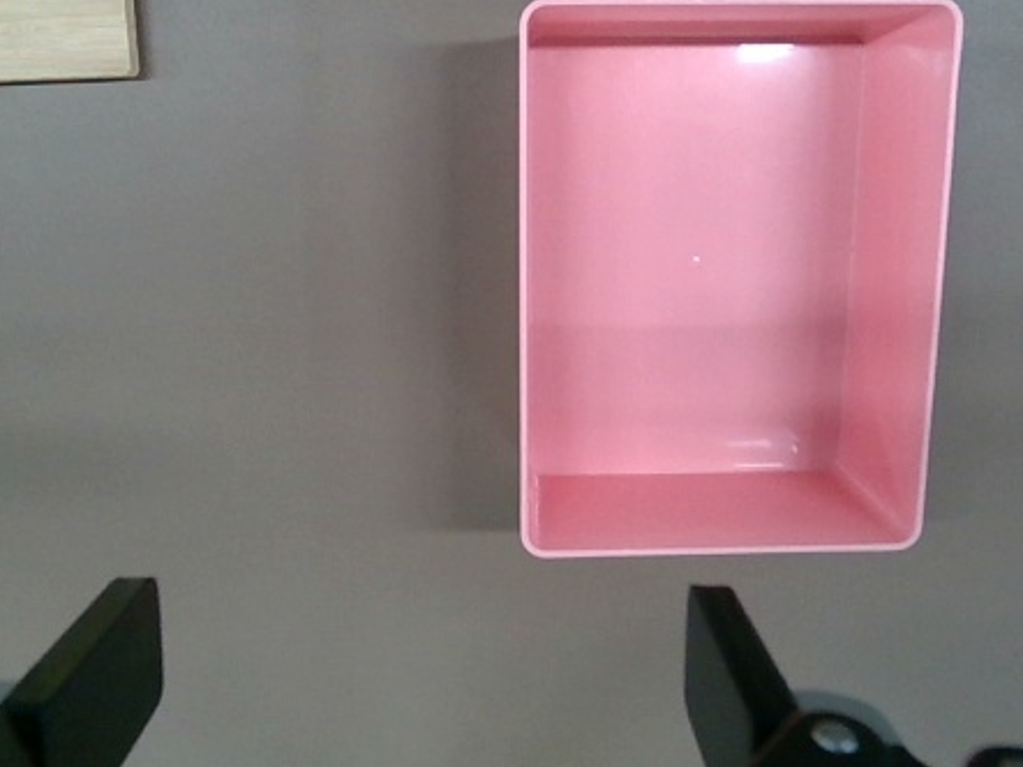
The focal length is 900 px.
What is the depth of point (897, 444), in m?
0.555
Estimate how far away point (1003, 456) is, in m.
0.631
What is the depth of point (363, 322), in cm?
60.9
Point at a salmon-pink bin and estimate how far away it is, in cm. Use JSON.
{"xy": [740, 158], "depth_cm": 59.3}
